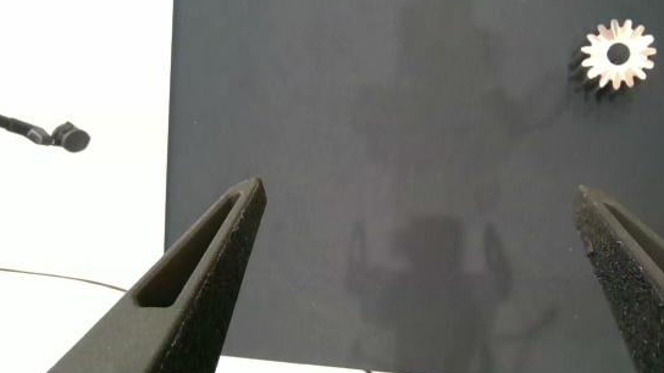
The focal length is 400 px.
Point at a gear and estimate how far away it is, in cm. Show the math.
Pixel: (618, 61)
Endpoints: (585, 54), (653, 54)
Size in the image = 653 − 585 = 68 px
Physical size ≈ 4.8 cm
Distance from the camera = focal length × physical size / size in the image = 400 × 4.8 / 68 = 28.2 cm
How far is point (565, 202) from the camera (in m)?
0.318
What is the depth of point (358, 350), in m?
0.339
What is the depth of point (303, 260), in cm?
34.6
